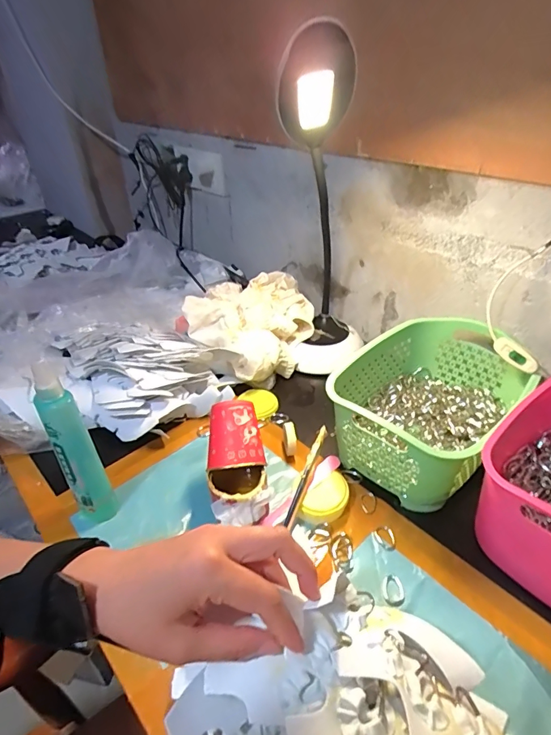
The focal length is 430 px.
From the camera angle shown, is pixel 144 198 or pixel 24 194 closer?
pixel 144 198

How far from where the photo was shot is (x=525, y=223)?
53.4cm

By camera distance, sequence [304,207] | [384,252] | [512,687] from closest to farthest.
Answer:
[512,687] → [384,252] → [304,207]

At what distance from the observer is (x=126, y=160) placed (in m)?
1.136

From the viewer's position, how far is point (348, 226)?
29.24 inches

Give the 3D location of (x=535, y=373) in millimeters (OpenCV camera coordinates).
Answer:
(324, 7, 531)

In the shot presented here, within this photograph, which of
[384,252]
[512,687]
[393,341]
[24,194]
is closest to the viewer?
[512,687]

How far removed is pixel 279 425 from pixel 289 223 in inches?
16.50

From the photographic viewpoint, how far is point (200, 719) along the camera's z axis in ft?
0.798

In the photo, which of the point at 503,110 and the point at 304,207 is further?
the point at 304,207

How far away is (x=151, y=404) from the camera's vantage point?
0.605 meters

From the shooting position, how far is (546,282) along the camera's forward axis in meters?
0.551

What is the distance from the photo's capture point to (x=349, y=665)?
271mm

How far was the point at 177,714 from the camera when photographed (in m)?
0.238

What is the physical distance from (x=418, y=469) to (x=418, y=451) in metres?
0.032

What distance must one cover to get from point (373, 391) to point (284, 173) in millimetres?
434

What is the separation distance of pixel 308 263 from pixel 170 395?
0.419 meters

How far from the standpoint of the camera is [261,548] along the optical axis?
10.57 inches

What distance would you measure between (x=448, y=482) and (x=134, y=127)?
1.120 m

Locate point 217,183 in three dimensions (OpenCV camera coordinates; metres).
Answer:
(-0.124, -0.398, 0.923)

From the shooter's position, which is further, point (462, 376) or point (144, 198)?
point (144, 198)

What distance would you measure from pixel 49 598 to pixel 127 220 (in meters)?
1.256

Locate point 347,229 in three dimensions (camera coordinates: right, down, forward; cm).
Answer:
(12.6, -24.2, 74.7)
